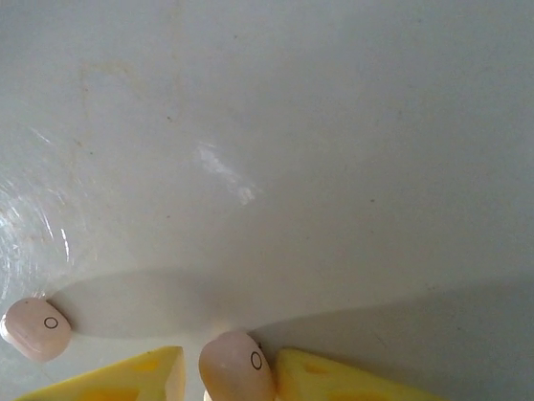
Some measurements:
How wide should I open the fingers to get around the loose pink earbud in centimetres? A rough figure will do. around 2 cm
Distance of the loose pink earbud from the lens in centimetres? A rough figure will do. around 11 cm
